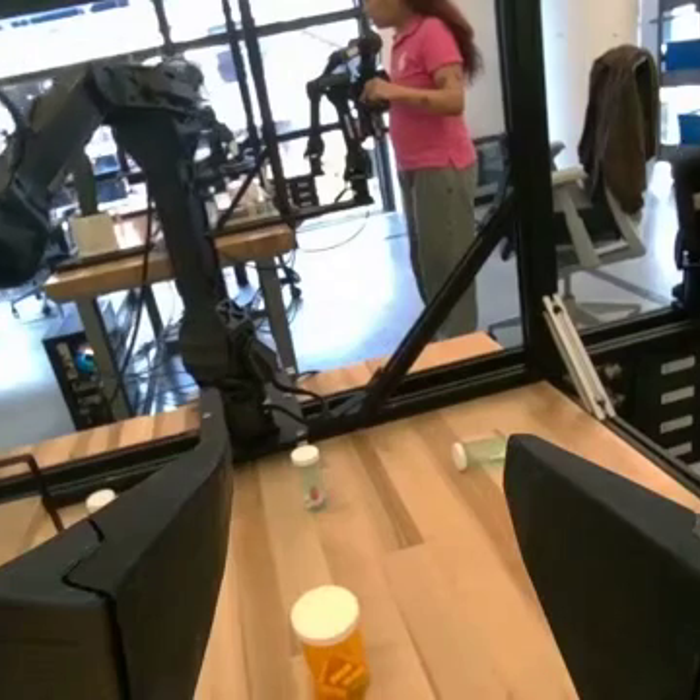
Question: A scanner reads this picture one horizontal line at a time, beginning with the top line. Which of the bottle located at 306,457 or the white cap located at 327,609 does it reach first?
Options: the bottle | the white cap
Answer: the bottle

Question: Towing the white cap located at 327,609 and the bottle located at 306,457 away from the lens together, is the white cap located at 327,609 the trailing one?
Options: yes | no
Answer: yes

